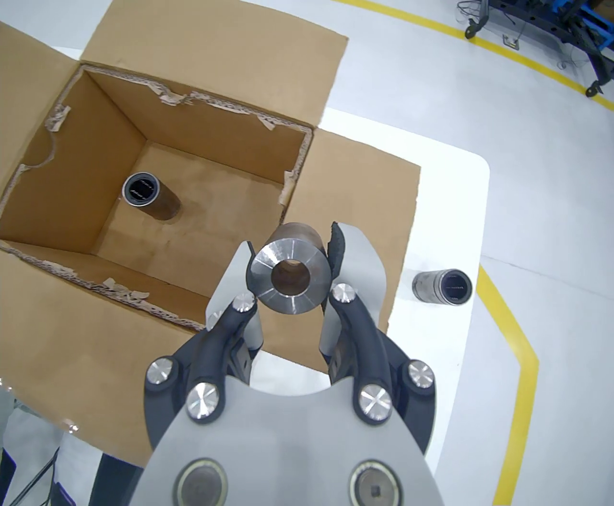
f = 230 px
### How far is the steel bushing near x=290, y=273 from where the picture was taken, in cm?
Approx. 10.9 cm

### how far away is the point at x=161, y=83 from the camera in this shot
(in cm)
Approx. 24.9 cm

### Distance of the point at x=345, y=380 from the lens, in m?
Approx. 0.063 m

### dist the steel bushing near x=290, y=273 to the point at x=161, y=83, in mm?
Approx. 285 mm

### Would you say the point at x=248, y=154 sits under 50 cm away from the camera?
Yes

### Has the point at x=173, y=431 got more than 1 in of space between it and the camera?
Yes

